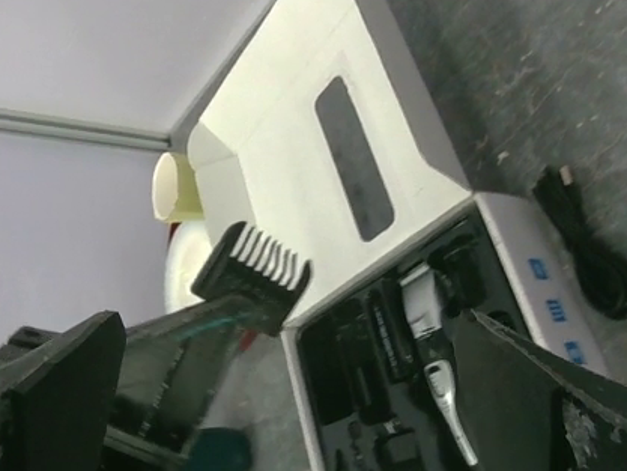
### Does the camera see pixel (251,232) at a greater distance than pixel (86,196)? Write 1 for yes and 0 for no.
0

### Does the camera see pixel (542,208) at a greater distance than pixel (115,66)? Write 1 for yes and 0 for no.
0

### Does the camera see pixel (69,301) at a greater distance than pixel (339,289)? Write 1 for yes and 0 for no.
1

